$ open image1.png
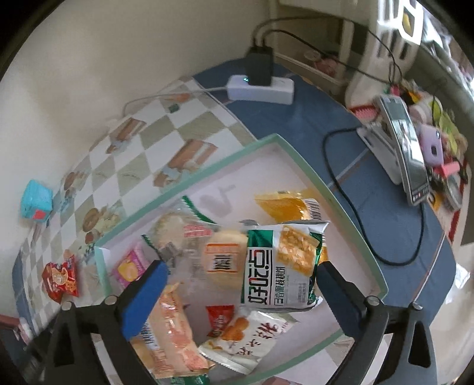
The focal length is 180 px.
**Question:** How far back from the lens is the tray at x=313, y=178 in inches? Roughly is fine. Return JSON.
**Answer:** {"answer_in": 8}

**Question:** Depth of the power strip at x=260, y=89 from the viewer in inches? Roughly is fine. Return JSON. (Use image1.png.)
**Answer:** {"answer_in": 10}

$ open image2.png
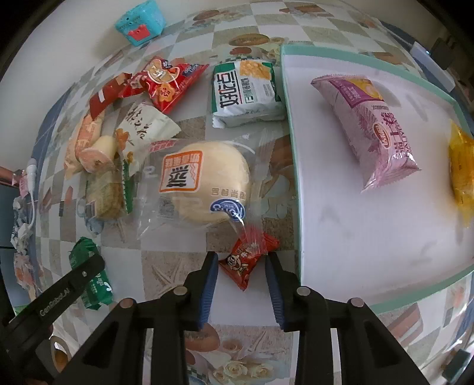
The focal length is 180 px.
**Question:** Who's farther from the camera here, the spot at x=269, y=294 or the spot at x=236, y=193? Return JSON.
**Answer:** {"answer": "spot at x=269, y=294"}

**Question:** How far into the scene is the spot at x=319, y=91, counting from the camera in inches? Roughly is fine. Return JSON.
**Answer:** {"answer_in": 5}

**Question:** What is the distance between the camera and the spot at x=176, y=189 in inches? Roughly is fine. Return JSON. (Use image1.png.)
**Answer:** {"answer_in": 8}

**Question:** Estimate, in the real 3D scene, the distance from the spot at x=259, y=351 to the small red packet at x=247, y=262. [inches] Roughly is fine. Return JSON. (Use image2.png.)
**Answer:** {"answer_in": 3}

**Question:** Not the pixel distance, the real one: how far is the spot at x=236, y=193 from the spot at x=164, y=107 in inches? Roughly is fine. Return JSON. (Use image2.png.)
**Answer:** {"answer_in": 5}

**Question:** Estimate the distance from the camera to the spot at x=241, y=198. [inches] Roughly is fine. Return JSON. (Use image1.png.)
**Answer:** {"answer_in": 9}

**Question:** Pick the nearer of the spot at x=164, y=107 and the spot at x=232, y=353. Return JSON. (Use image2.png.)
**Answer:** {"answer": "spot at x=232, y=353"}

